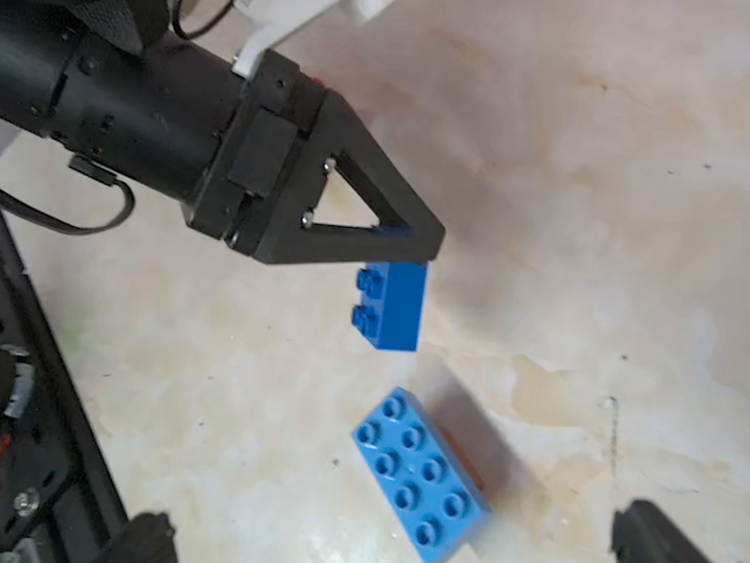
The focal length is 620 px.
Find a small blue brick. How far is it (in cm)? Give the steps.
Location: (393, 282)
Opposite edges: (382, 349), (393, 263)
Apparent size = sqrt((393 - 382)^2 + (349 - 263)^2) = 87 px
Physical size ≈ 3.9 cm
Distance from the camera = focal length * physical size / apparent size = 620 * 3.9 / 87 = 27.8 cm
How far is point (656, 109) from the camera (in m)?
0.352
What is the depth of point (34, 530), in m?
0.407
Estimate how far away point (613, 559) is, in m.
0.265
